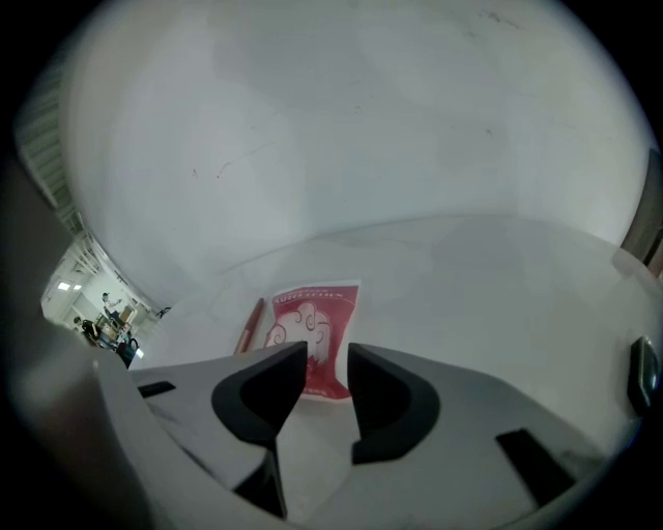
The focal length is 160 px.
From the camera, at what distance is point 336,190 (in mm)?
223

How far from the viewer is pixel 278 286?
0.215m

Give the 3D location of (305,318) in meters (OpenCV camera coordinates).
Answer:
(-0.020, 0.044, 0.123)

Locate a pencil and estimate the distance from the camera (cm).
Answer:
(249,324), 17.0 cm

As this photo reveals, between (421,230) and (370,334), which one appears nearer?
(370,334)

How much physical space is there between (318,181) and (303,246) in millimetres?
111

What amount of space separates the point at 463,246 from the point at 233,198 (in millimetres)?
370

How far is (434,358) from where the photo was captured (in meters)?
0.094

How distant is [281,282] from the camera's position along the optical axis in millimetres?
220

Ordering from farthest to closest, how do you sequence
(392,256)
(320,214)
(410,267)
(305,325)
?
1. (320,214)
2. (392,256)
3. (410,267)
4. (305,325)

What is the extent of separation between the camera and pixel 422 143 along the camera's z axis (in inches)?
6.13

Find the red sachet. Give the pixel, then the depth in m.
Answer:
[313, 335], 0.111 m

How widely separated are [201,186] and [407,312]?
402 mm

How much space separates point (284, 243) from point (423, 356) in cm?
28.1

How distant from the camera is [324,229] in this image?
0.268 meters

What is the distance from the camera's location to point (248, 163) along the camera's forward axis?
0.686 feet

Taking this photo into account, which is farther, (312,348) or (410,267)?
(410,267)

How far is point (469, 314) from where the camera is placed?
0.331 ft

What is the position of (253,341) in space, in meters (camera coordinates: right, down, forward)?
(-0.088, 0.089, 0.159)
